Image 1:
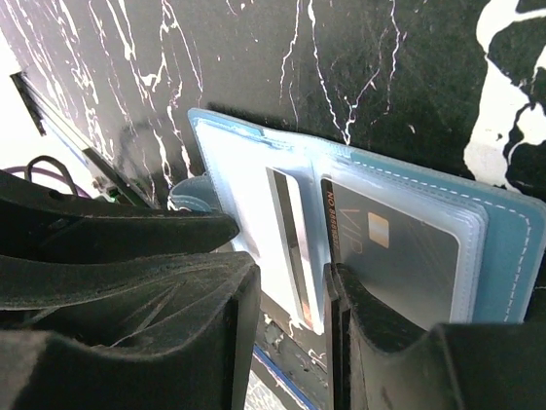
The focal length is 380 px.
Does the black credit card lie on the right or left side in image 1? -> Right.
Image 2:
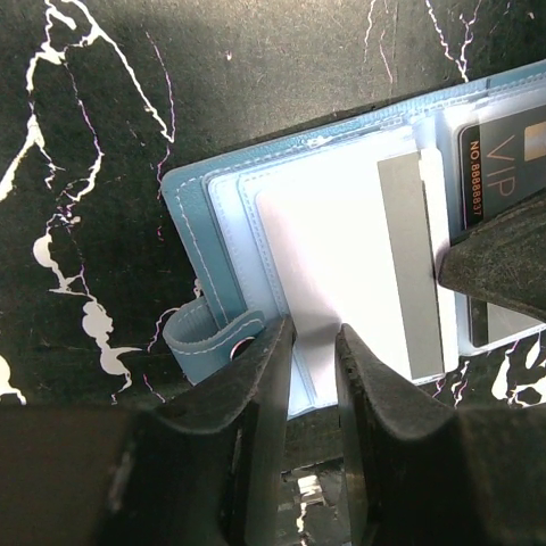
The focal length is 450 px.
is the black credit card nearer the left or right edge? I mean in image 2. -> Right.
